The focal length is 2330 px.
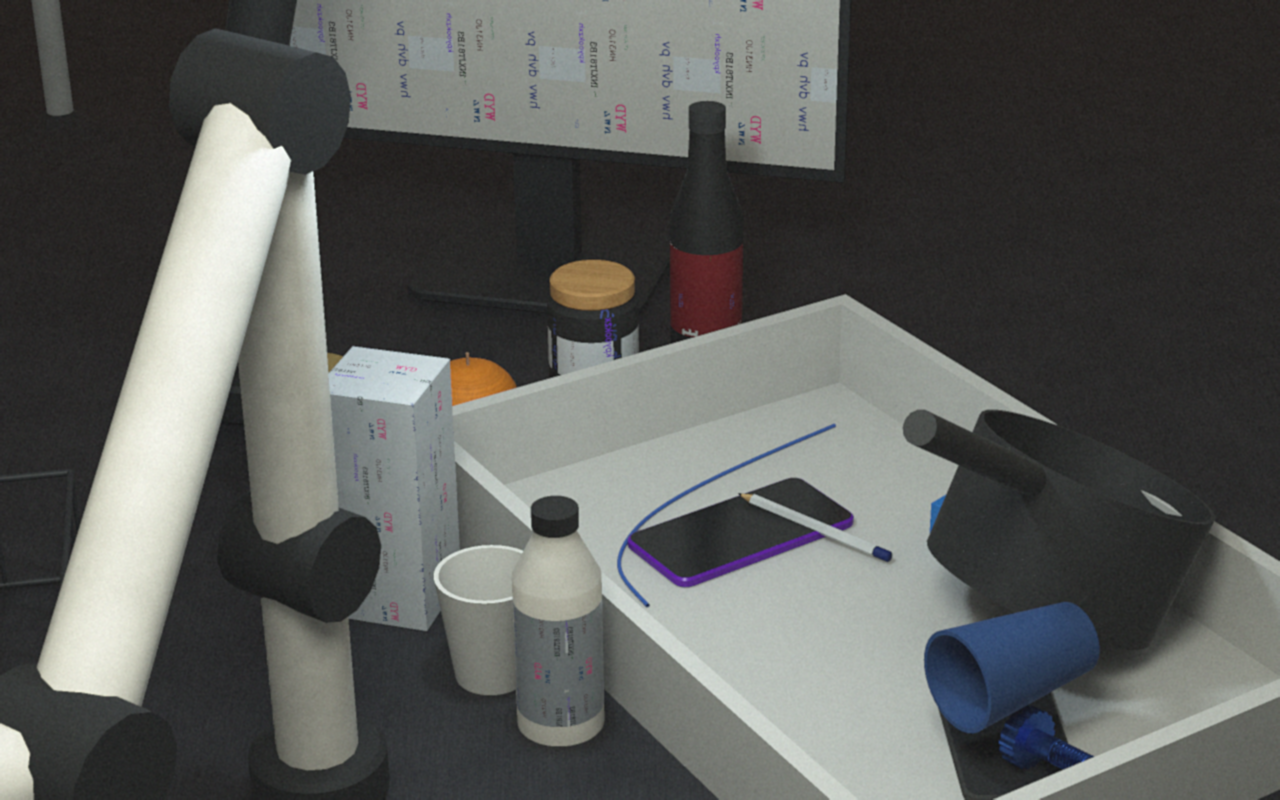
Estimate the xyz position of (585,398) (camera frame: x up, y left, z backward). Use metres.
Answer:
(0.001, 0.042, -1.793)

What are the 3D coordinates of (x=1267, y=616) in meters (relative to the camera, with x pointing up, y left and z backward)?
(-0.144, -0.417, -1.546)

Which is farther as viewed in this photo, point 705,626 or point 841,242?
point 841,242

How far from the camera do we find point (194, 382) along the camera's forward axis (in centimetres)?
113.1

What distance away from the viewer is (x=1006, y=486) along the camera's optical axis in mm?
1468

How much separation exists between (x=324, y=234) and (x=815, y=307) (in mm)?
554

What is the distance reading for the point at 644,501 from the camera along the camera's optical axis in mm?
1761

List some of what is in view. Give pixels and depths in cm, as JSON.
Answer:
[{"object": "pot", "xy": [1060, 522], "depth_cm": 148.6}, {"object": "bottle", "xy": [705, 234], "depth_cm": 187.7}]

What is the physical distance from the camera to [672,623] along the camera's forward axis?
1613 mm

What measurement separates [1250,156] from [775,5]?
657 mm

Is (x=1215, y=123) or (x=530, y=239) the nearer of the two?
(x=530, y=239)

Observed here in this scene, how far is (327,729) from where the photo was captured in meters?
1.406

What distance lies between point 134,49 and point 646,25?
2.984ft

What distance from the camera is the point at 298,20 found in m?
2.073

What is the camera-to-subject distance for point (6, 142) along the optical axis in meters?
2.429

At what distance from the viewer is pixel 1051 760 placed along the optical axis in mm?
1424

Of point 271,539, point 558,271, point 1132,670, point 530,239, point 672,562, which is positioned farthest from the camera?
point 530,239

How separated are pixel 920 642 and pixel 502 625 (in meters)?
0.292
